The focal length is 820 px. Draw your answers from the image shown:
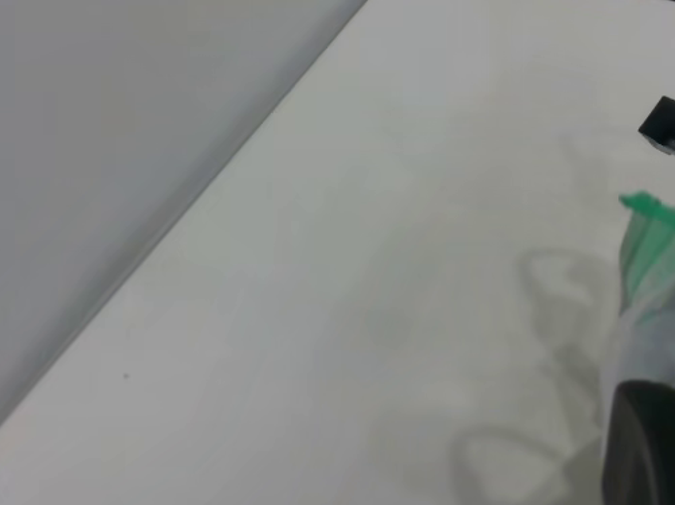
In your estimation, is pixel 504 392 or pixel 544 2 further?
pixel 544 2

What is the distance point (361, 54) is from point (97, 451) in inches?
13.99

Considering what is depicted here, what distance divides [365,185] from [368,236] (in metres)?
0.045

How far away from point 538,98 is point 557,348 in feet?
0.743

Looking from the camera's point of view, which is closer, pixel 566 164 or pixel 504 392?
pixel 504 392

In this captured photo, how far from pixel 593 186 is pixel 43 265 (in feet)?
1.067

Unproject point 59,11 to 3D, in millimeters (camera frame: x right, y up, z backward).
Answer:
(-132, 115, -403)

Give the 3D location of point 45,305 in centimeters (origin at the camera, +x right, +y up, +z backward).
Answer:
(-15.4, -2.8, -44.6)

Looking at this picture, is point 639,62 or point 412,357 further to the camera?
point 639,62

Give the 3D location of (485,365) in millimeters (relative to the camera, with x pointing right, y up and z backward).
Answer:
(74, -56, -408)

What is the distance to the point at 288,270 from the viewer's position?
44.9 centimetres

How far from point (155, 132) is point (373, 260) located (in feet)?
0.496

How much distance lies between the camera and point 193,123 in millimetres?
519

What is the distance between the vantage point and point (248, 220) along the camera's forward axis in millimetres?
475

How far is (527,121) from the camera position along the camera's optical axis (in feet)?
1.835

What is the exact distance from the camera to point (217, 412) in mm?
382

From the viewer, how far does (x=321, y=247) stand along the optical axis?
18.22 inches

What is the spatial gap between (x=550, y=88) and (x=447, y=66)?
0.075m

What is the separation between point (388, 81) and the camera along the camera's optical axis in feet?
1.918

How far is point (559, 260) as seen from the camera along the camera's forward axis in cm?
46.4

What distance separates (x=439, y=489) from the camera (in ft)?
1.178
